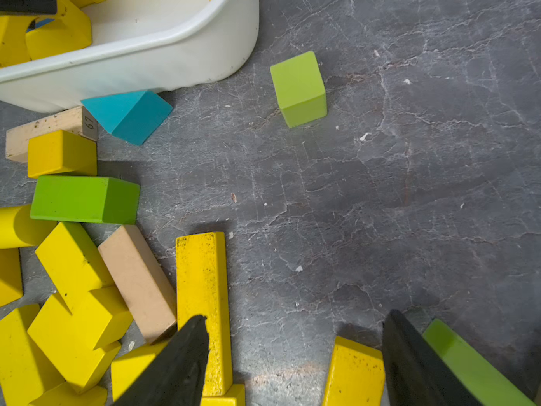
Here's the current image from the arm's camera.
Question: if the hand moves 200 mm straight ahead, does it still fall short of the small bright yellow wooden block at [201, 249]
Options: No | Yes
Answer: No

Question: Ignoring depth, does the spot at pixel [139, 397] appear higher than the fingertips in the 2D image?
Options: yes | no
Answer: no

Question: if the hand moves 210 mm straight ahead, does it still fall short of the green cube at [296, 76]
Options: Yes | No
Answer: No

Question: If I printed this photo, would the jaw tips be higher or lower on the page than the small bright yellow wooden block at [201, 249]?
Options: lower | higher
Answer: lower

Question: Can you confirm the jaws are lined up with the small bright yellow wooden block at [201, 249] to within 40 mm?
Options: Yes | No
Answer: No

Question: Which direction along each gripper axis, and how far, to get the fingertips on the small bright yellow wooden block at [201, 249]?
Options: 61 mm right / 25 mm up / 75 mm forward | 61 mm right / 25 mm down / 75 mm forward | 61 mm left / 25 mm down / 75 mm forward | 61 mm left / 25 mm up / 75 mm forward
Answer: 61 mm left / 25 mm down / 75 mm forward

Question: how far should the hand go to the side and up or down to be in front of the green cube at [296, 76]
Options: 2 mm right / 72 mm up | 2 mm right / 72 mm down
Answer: 2 mm right / 72 mm up

